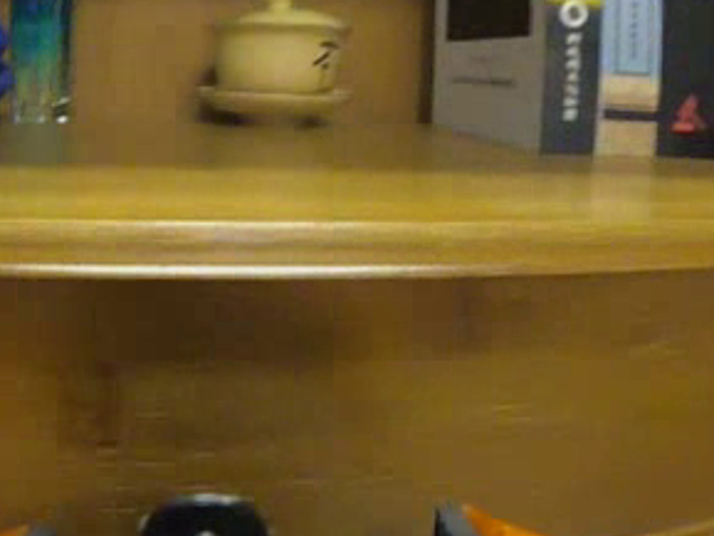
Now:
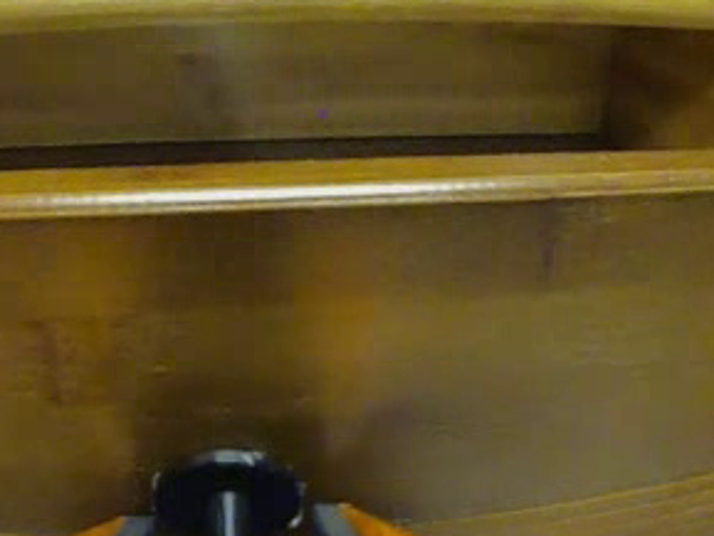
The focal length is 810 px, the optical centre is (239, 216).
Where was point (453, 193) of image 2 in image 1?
moved
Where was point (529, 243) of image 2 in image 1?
moved
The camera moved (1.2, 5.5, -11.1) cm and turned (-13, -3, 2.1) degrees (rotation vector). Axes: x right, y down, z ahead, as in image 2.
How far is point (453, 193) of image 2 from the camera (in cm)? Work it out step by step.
Same point in image 1: it moved, so can't triangulate
Depth by eye ≈ 13.4 cm
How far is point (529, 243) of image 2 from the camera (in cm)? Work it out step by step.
Same point in image 1: it moved, so can't triangulate
Depth by eye ≈ 13.9 cm
